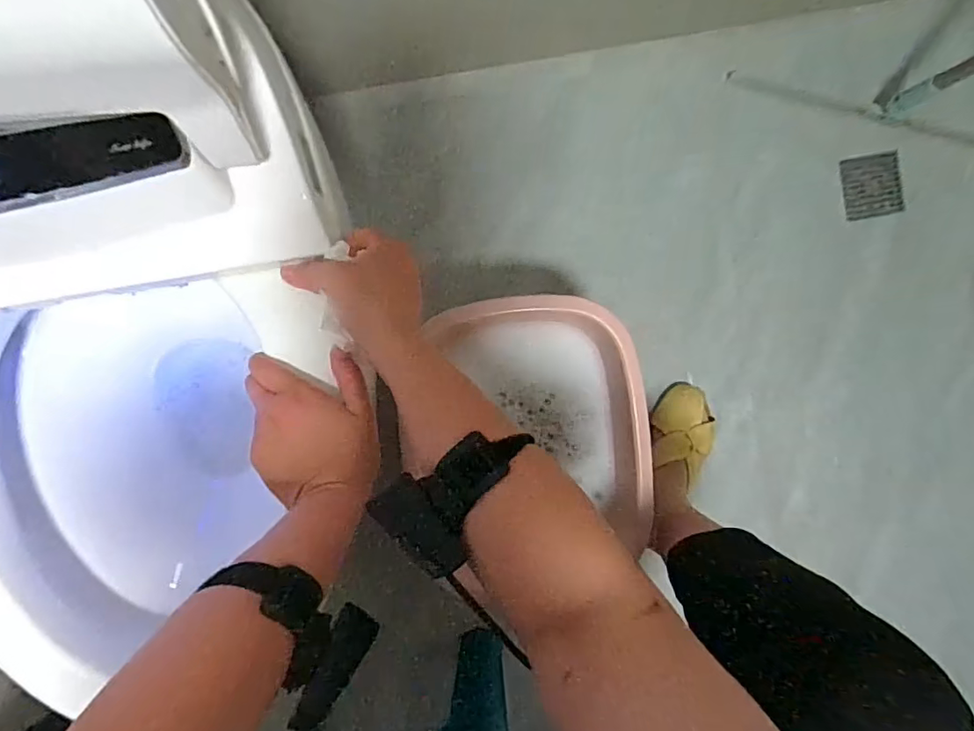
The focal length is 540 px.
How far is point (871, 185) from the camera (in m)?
0.880
